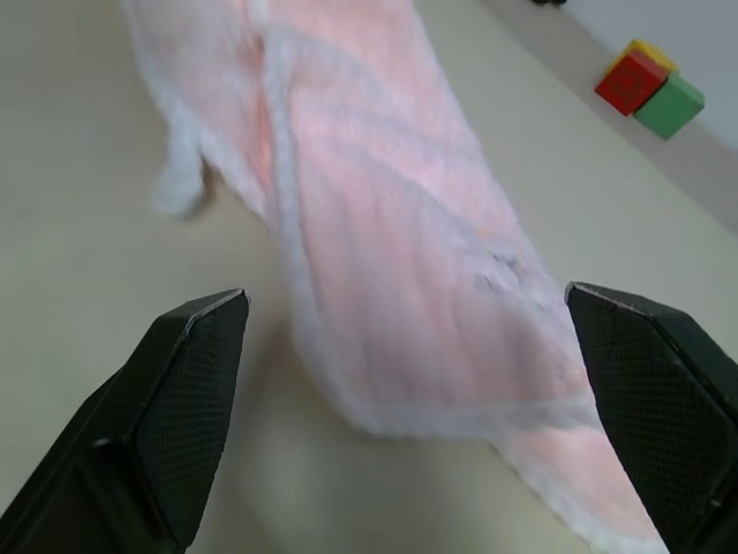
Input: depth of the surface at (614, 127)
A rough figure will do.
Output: roughly 359 millimetres
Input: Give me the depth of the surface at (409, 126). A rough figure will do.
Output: roughly 215 millimetres
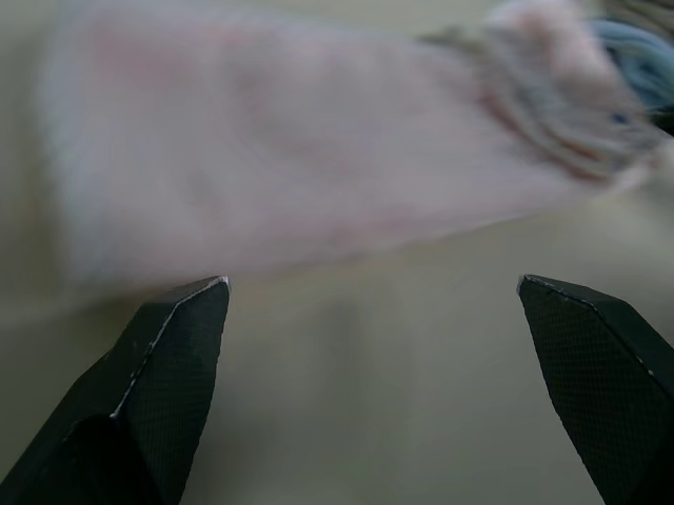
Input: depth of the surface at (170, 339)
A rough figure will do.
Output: roughly 68 millimetres
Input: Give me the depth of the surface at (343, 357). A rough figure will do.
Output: roughly 117 millimetres
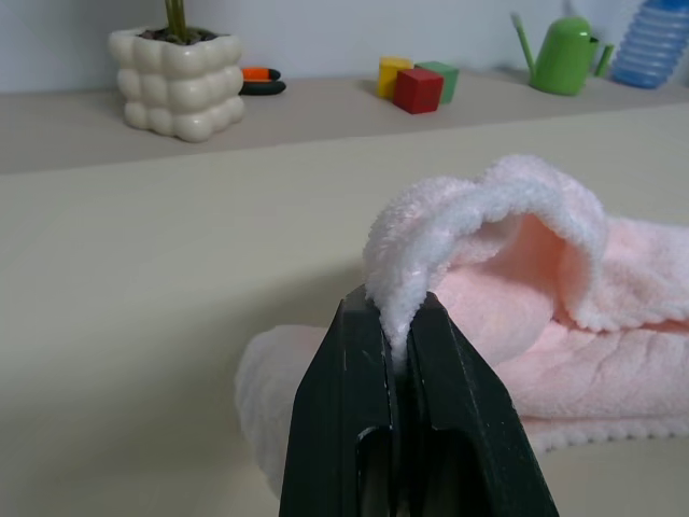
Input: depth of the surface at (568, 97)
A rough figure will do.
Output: roughly 587 millimetres
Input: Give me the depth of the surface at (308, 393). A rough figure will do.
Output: roughly 63 millimetres
